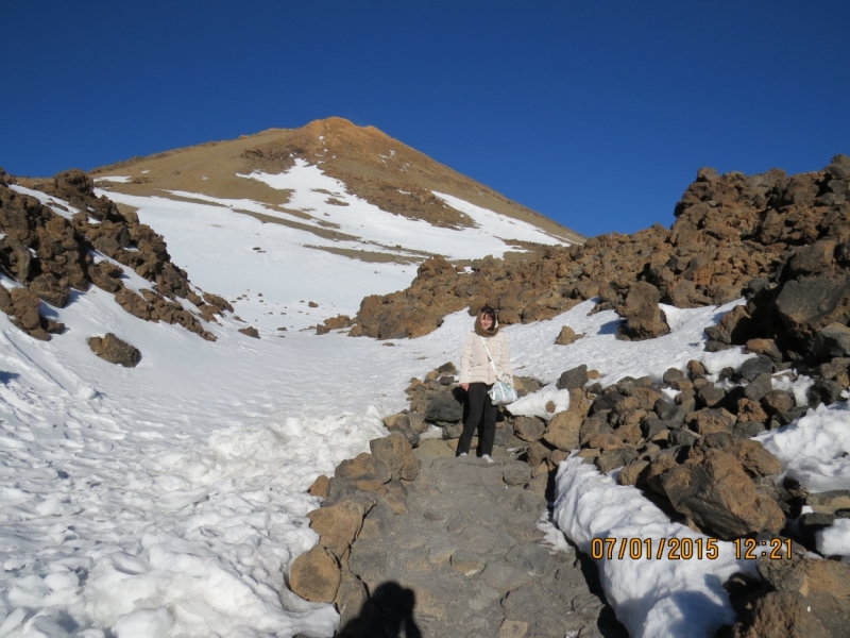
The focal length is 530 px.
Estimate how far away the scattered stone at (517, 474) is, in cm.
619.1
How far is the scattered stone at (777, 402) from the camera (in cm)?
552.7
